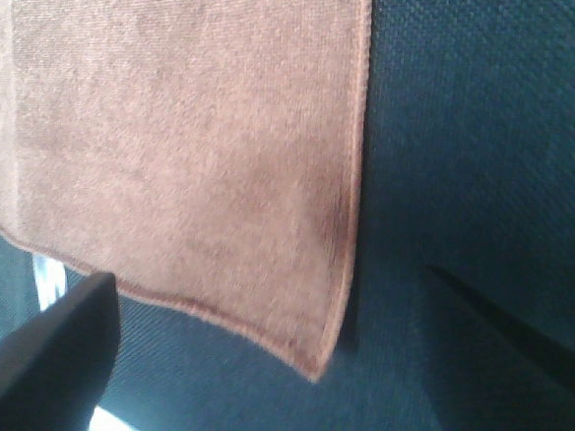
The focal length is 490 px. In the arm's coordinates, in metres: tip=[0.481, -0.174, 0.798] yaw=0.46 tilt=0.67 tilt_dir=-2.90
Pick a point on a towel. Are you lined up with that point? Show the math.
Towel: at (182, 126)
Spot straight below the gripper: (345, 252)
Gap right in the picture ≈ -0.073 m
Gap up in the picture ≈ 0.034 m
Picture right, in the arm's axes = (cos(yaw), sin(yaw)) = (cos(0.46), sin(0.46)) = (0.896, 0.444)
Picture up, in the arm's axes = (-sin(yaw), cos(yaw)) = (-0.444, 0.896)
Move = gap right × picture right + gap up × picture up = -0.073 × (0.896, 0.444) + 0.034 × (-0.444, 0.896) = (-0.081, -0.002) m
New position = tip + move = (0.481, -0.174) + (-0.081, -0.002) = (0.400, -0.176) m
Distance to move = √((-0.081)² + (-0.002)²) = 0.081 m
Lined up (within 0.02 m)? 0.081 ≥ 0.02, so no
